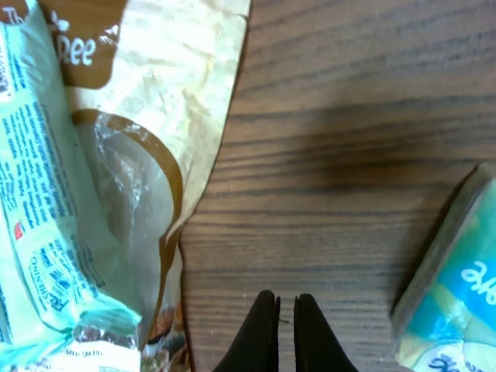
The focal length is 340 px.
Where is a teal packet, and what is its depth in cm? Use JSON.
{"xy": [50, 281], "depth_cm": 10.5}
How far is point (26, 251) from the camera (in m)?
0.106
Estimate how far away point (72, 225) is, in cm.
10.8
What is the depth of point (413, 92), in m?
0.123
